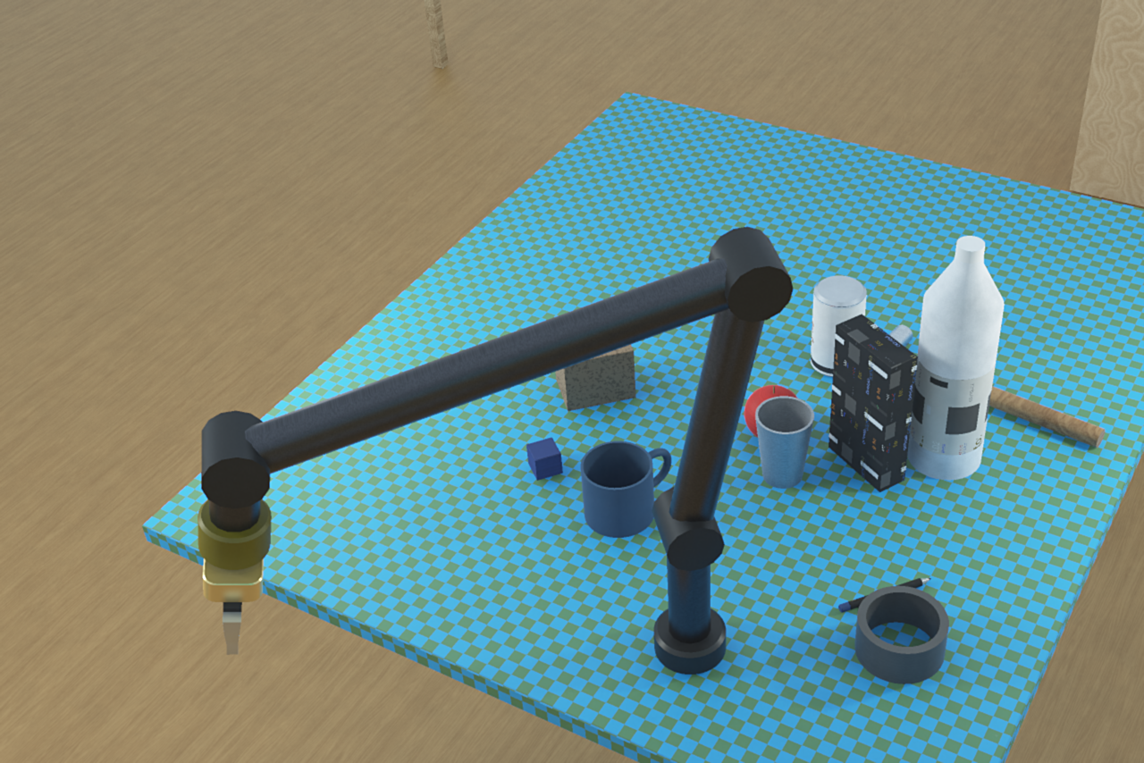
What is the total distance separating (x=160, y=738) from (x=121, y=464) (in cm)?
80.2

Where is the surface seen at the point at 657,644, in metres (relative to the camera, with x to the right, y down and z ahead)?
(0.091, 0.279, 1.573)

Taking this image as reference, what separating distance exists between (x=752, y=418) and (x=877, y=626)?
325mm

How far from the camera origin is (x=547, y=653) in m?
1.608

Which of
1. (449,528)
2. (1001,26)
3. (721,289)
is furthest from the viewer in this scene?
(1001,26)

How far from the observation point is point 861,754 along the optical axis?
148.1cm

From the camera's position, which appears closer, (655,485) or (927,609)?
(927,609)

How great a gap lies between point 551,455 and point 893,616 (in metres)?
0.454

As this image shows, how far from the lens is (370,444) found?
1896mm

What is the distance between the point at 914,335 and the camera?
199.9cm

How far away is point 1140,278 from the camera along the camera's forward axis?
2.066 meters

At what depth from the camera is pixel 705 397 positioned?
1367 mm

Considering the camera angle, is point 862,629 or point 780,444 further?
point 780,444

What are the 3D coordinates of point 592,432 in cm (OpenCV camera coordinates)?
(2.6, 6.5, 188.6)

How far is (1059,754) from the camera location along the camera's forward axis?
100.59 inches

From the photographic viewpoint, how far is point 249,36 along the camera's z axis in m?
4.962

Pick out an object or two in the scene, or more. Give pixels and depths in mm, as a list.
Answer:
- box (871, 401): 1709 mm
- bottle (955, 366): 1670 mm

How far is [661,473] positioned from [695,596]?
0.283 m
